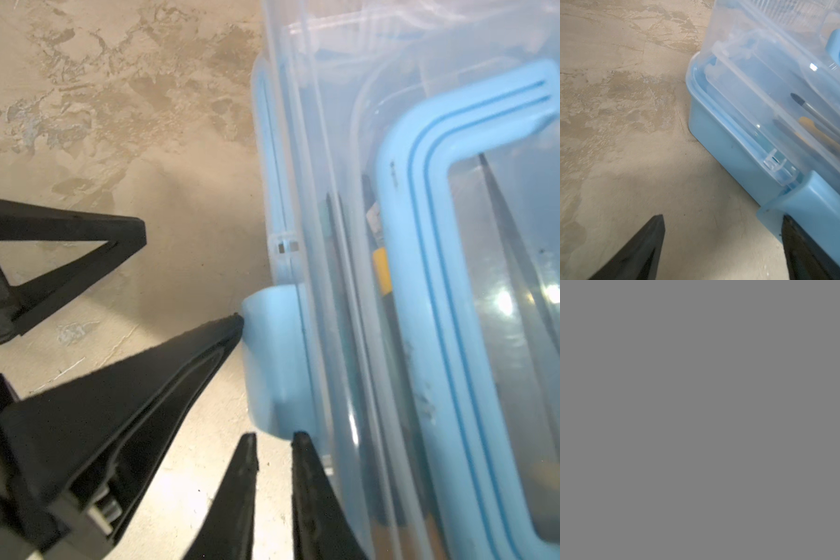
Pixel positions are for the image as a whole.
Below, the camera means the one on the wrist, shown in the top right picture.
- Do you need to move left to be aligned with the blue side latch at (821, 205)? (Y/N)
= N
- Up or down from the gripper's aim in the wrist cam: how far to the blue side latch at (821, 205)? [centimetres]
= up: 1.9
